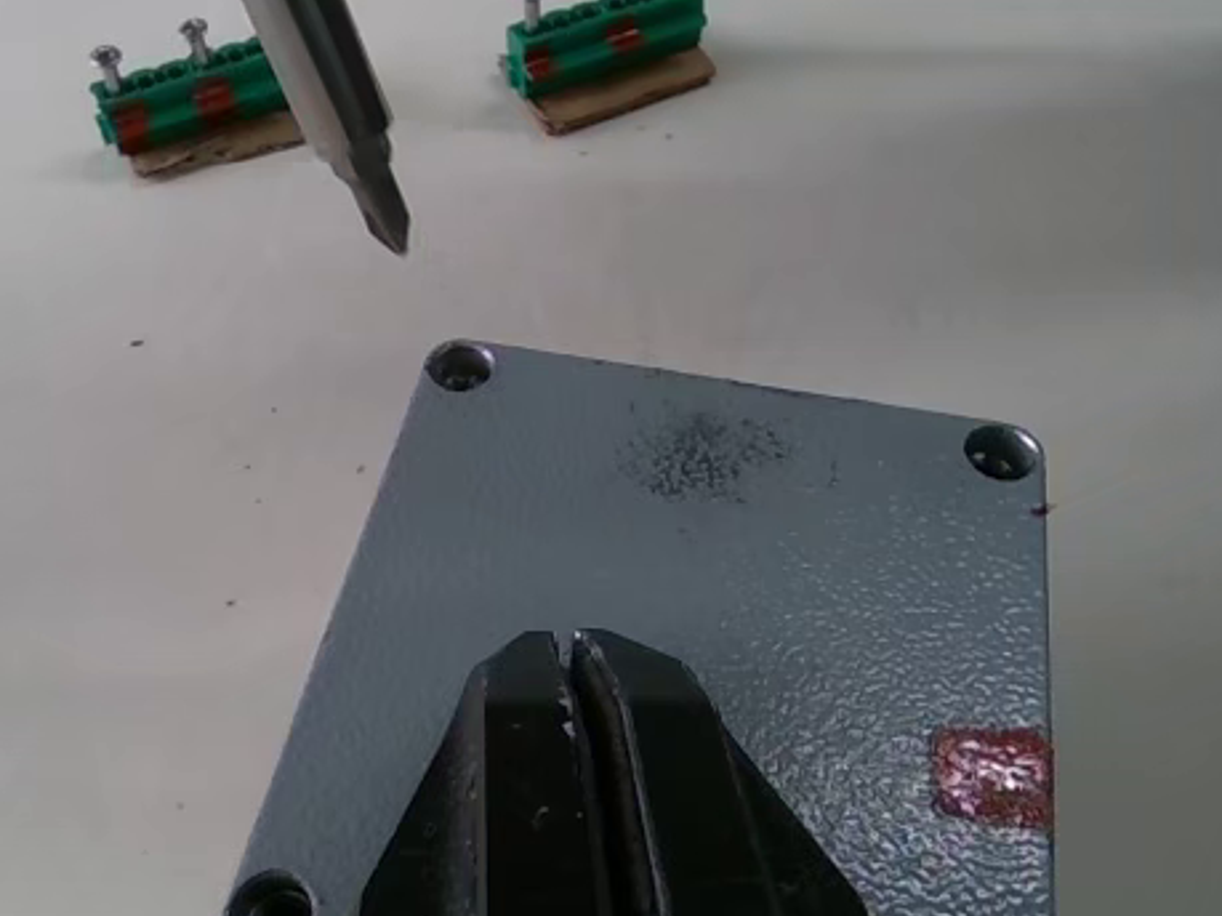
- Sweeping sideways from the photo's centre, which direction gets you to the edge without ever passing the small screw seen at (105,57), right or left?
= right
- Would moving the small screw seen at (105,57) a bit to the left, as the camera sees it, bring it sideways closer to the green connector seen at (650,22)?
= no
